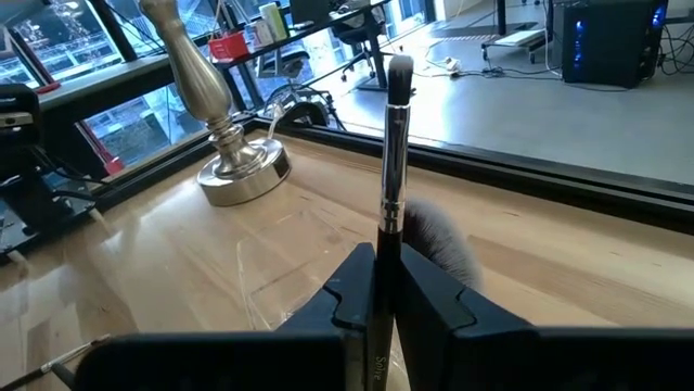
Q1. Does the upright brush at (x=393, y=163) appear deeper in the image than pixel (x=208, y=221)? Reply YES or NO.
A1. NO

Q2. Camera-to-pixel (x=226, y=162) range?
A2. 47.0 cm

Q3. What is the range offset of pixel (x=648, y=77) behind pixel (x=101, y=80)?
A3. 135.9 cm

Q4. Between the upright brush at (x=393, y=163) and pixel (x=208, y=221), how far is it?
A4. 41.0 cm

